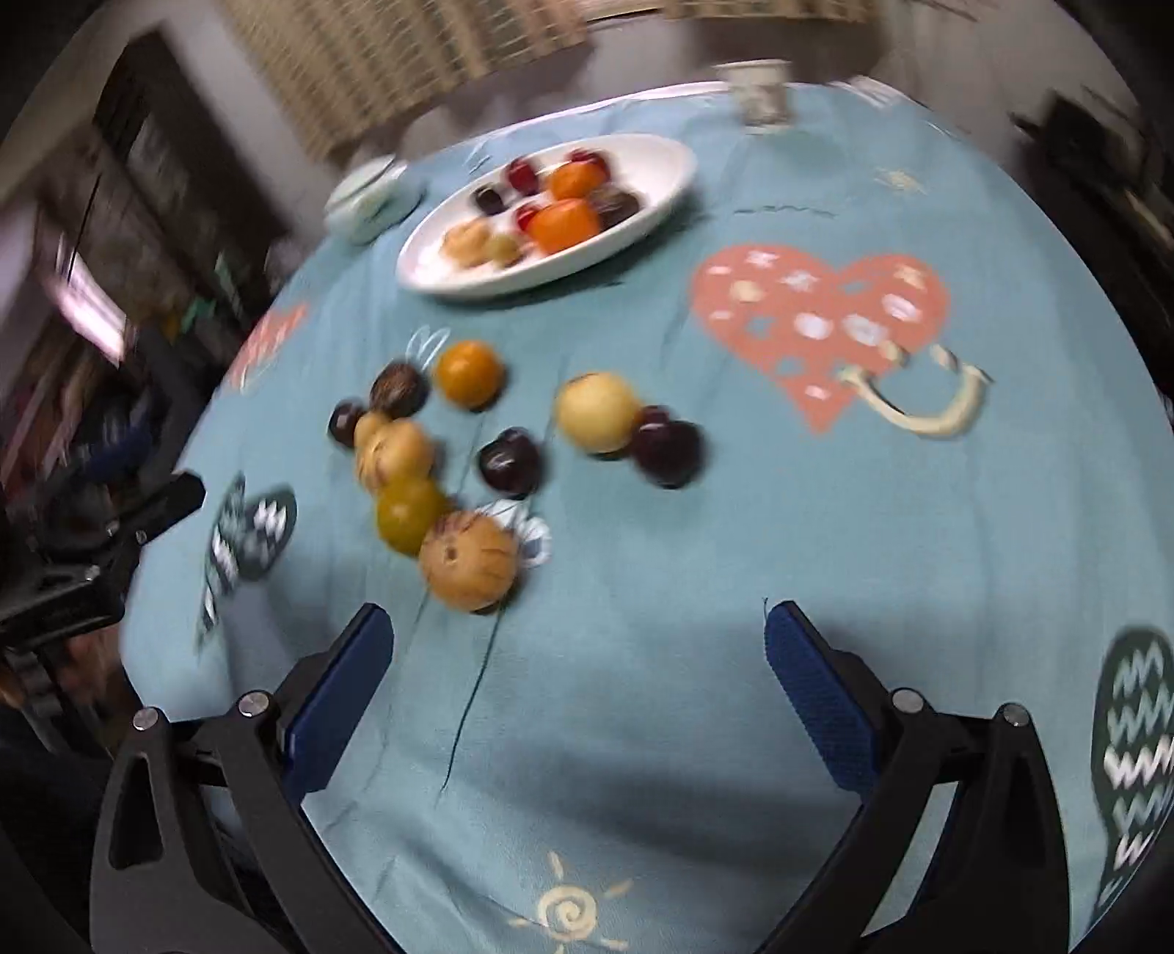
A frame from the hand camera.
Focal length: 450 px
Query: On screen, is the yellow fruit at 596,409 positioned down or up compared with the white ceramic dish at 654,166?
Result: Down
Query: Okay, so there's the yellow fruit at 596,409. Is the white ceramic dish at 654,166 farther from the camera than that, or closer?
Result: Farther
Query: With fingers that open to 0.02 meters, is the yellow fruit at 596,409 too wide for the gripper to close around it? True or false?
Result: True
